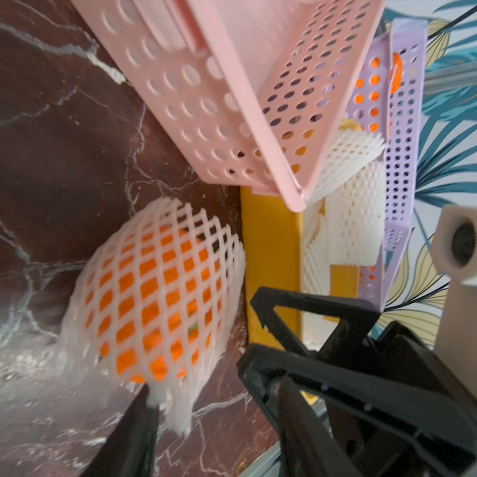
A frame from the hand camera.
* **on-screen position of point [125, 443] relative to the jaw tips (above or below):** below
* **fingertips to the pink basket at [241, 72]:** right 0.9 cm / up 9.5 cm / forward 5.0 cm
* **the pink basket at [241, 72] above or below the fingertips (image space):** above
